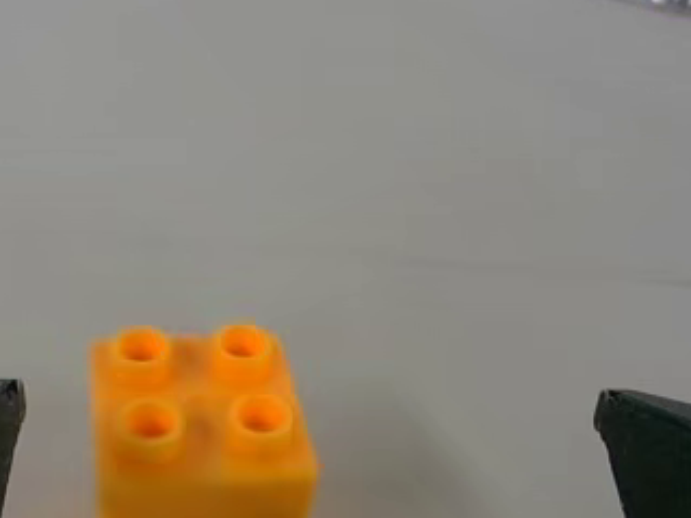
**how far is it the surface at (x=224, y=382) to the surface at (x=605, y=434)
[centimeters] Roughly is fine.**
About 6 cm.

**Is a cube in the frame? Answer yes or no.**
yes

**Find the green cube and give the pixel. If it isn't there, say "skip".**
skip

